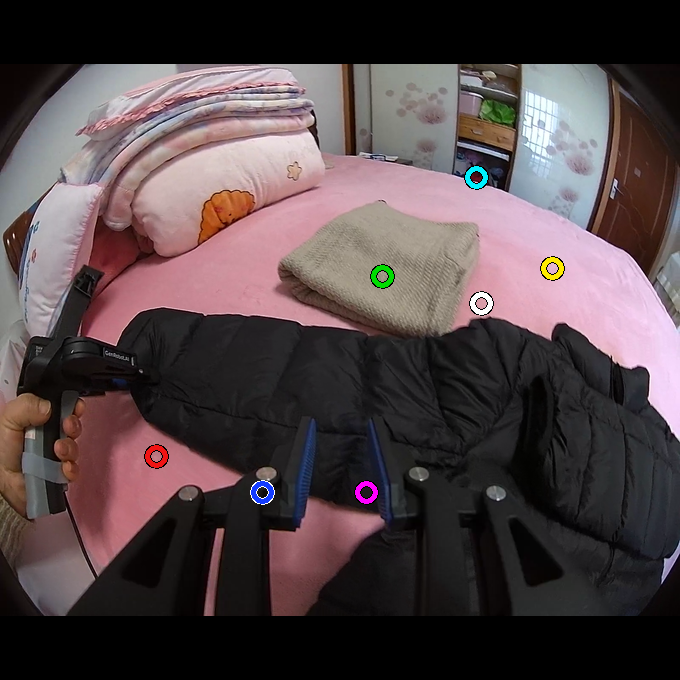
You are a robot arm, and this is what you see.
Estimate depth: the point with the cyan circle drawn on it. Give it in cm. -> About 157.6 centimeters
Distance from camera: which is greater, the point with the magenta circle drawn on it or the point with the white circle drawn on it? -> The point with the white circle drawn on it
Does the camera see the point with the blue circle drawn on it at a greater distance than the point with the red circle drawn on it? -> No
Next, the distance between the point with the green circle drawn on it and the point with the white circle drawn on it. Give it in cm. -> About 15.9 centimeters
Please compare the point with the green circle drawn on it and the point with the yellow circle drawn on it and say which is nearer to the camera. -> The point with the green circle drawn on it
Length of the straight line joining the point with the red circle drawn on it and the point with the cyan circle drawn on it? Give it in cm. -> About 247.7 centimeters
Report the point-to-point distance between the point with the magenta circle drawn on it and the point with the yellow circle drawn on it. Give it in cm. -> About 61.4 centimeters
